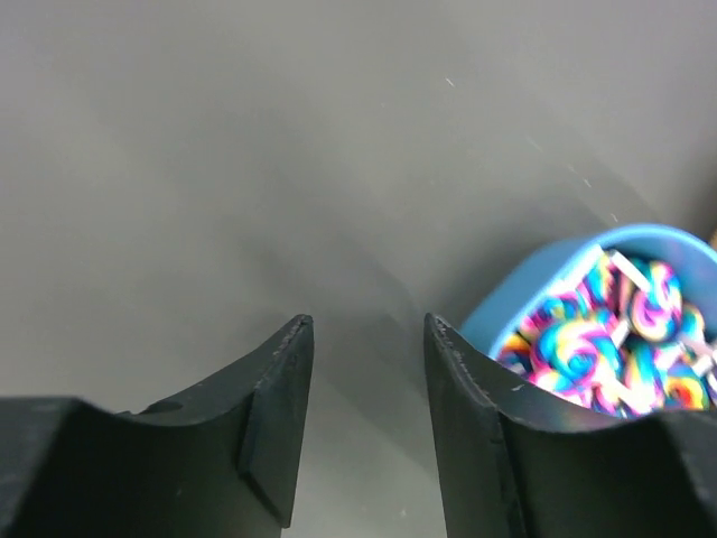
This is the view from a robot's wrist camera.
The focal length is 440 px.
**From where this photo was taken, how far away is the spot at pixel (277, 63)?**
16.1 cm

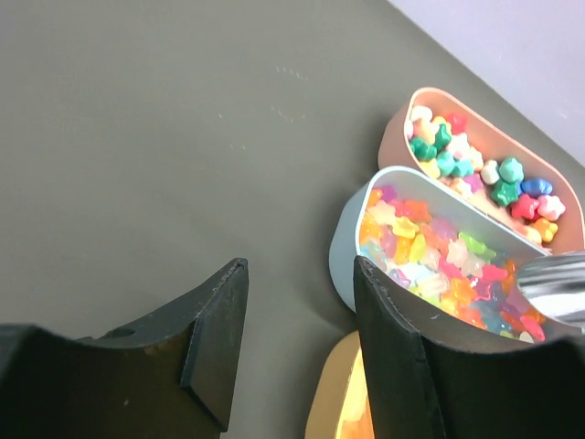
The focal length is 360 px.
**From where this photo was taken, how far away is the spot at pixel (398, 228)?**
24.8 cm

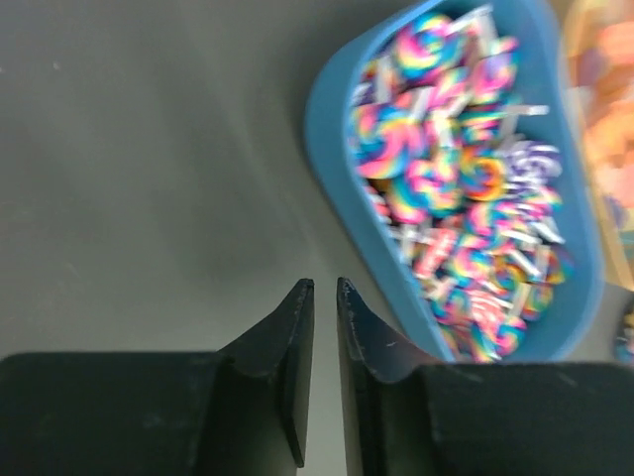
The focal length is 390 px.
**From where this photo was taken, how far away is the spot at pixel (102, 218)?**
13.8 cm

